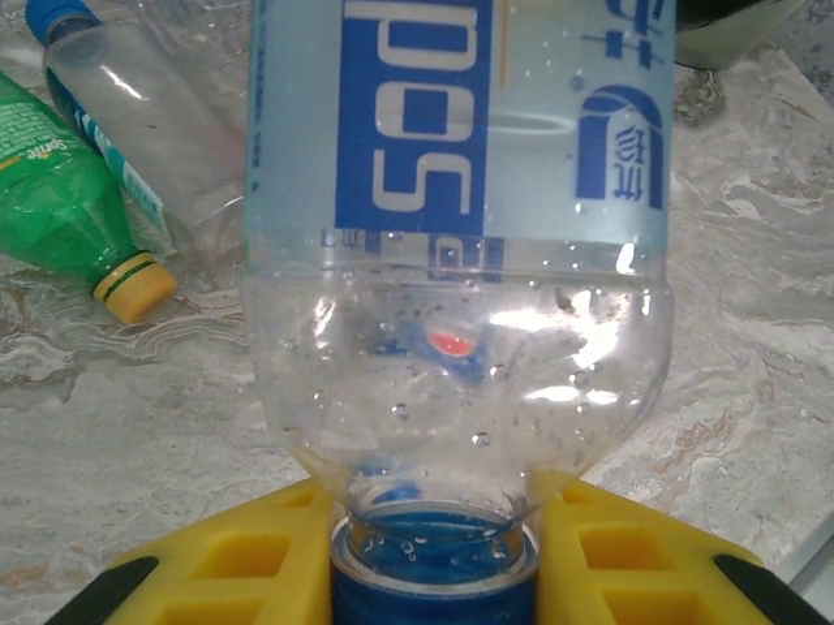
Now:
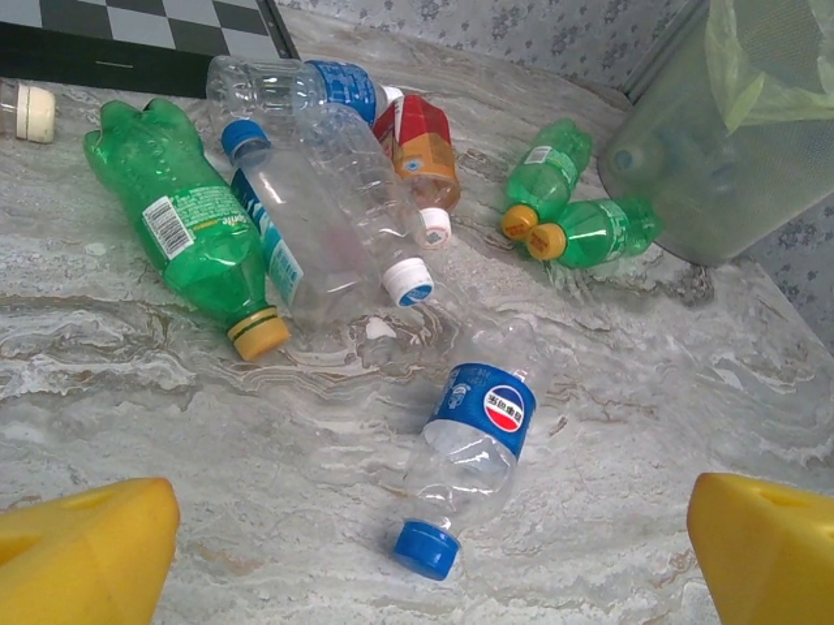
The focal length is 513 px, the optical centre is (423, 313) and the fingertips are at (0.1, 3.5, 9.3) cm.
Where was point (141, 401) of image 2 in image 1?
[9, 402]
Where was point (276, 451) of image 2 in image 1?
[192, 422]
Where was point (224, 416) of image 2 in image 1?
[119, 395]
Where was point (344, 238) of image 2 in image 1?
[214, 141]
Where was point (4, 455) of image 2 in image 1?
out of view
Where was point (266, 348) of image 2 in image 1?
[149, 303]
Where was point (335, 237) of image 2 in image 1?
[200, 143]
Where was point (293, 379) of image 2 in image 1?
[199, 330]
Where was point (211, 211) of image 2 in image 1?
[6, 144]
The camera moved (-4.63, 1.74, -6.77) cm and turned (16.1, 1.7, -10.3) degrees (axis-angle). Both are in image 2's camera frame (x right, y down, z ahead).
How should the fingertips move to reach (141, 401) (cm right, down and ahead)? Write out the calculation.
In image 1: (9, 402)
Lens distortion: small
Corrected for the turn = (9, 402) rotated by (-16.1, -1.7, 10.3) degrees = (-72, 477)
Parallax in x = -72 − 141 = -213 px
Pixels from centre = -72 − 423 = -495 px
Depth = (focal length × move right − pixels from centre × move ahead) / parallax = (513 × (-4.63) − (-495) × (-6.77)) / (-213) = (-2375.19 − 3351.15) / (-213) = -5726.34 / (-213) = 26.9 cm
Right of the camera = (x − centre x) × depth / focal length = (141 − 423) × 26.9 / 513 = -14.8 cm
Down from the camera = (y − centre y) × depth / focal length = (401 − 313) × 26.9 / 513 = 4.6 cm
From the fingertips = (right, down, depth) − fingertips = (-14.8, 4.6, 26.9) − (0.1, 3.5, 9.3) = (-14.9, 1.1, 17.6) cm
Is that point where the fingertips would close? no
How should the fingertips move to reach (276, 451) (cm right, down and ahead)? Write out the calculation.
In image 1: (192, 422)
Lens distortion: small
Corrected for the turn = (192, 422) rotated by (-16.1, -1.7, 10.3) degrees = (119, 537)
Parallax in x = 119 − 276 = -157 px
Pixels from centre = 119 − 423 = -304 px
Depth = (focal length × move right − pixels from centre × move ahead) / parallax = (513 × (-4.63) − (-304) × (-6.77)) / (-157) = (-2375.19 − 2058.08) / (-157) = -4433.27 / (-157) = 28.2 cm
Right of the camera = (x − centre x) × depth / focal length = (276 − 423) × 28.2 / 513 = -8.1 cm
Down from the camera = (y − centre y) × depth / focal length = (451 − 313) × 28.2 / 513 = 7.6 cm
From the fingertips = (right, down, depth) − fingertips = (-8.1, 7.6, 28.2) − (0.1, 3.5, 9.3) = (-8.2, 4.1, 18.9) cm
Is that point where the fingertips would close? no
